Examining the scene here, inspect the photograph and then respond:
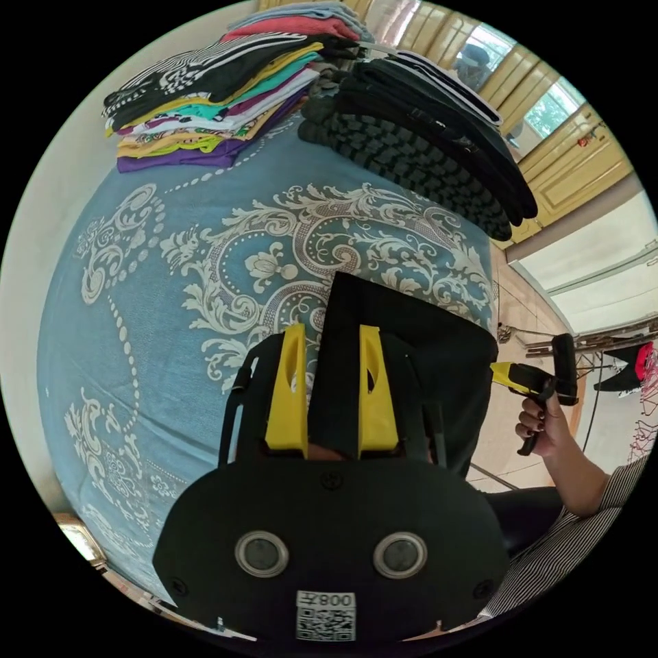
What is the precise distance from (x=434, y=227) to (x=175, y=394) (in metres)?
0.43

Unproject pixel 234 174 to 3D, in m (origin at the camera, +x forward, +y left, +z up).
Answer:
(0.218, 0.157, 0.257)

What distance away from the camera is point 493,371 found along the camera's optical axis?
22.4cm

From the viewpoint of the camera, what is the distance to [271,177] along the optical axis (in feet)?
0.73

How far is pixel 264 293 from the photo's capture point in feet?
0.67

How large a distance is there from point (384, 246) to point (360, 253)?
0.121 feet

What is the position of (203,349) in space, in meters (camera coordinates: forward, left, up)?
(0.189, 0.145, -0.015)

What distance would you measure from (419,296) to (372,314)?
7.4 cm

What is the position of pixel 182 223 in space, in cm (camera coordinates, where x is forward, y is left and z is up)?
(19.9, 21.7, 16.3)

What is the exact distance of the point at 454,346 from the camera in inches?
8.56

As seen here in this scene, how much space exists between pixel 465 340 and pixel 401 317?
10.0 cm

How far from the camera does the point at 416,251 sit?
237 millimetres

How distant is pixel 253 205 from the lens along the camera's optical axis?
0.21 m

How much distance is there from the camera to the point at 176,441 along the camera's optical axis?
17.0 centimetres

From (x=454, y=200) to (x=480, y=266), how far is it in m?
0.12

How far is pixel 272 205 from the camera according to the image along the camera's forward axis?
0.716 ft

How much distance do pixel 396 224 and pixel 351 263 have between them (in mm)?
100

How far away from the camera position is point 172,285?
190 millimetres

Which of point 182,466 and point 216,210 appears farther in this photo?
point 216,210

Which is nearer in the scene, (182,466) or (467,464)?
(182,466)
